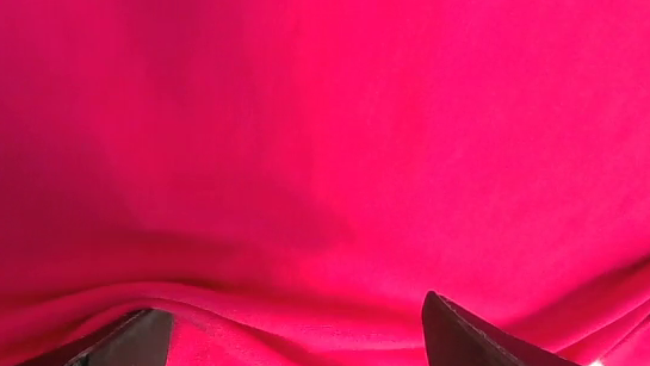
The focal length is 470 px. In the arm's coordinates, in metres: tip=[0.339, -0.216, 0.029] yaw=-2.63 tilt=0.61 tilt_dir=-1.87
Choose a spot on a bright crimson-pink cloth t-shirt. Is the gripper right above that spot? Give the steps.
Bright crimson-pink cloth t-shirt: at (265, 153)
Going straight down, the gripper lands at: (268, 281)
Offset right in the picture ≈ 0.000 m
Offset up in the picture ≈ 0.046 m
Picture right, in the arm's axes = (cos(yaw), sin(yaw)) = (cos(-2.63), sin(-2.63)) = (-0.872, -0.490)
Picture up, in the arm's axes = (-sin(yaw), cos(yaw)) = (0.490, -0.872)
Move = offset right * picture right + offset up * picture up = 0.000 * (-0.872, -0.490) + 0.046 * (0.490, -0.872) = (0.023, -0.040) m
New position = tip + move = (0.339, -0.216) + (0.023, -0.040) = (0.362, -0.256) m
Length of the move = sqrt(0.023^2 + (-0.040)^2) = 0.046 m
Lined up (within 0.02 m)? 0.046 >= 0.02, so no
